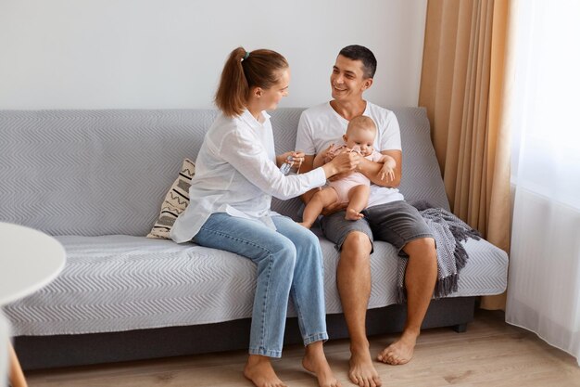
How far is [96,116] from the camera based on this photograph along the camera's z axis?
287cm

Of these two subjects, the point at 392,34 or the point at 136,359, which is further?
the point at 392,34

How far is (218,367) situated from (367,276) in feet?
1.93

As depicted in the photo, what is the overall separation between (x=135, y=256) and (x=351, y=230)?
2.41 ft

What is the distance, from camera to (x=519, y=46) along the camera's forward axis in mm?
2768

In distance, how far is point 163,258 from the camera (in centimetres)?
238

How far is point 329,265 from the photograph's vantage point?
2518 mm

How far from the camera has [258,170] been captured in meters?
2.45

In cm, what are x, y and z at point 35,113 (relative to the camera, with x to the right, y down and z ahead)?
(-96, -30, 281)

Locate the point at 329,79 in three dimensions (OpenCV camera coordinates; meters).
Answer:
(0.18, -0.51, 3.33)

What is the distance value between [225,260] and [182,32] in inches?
44.7

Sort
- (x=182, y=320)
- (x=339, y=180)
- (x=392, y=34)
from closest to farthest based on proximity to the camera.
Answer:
(x=182, y=320), (x=339, y=180), (x=392, y=34)

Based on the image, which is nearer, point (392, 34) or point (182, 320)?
point (182, 320)

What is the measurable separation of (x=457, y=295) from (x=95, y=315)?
126cm

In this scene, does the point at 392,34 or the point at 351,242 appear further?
the point at 392,34

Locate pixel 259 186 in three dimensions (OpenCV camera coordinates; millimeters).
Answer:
(-101, -25, 2494)

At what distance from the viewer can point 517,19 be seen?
2.74m

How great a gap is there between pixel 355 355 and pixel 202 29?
1494mm

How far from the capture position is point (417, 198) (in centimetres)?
311

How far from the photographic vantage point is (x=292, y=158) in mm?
2682

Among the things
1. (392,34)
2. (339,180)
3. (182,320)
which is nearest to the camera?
(182,320)

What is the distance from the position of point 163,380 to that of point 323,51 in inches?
63.7

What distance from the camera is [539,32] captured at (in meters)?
2.66
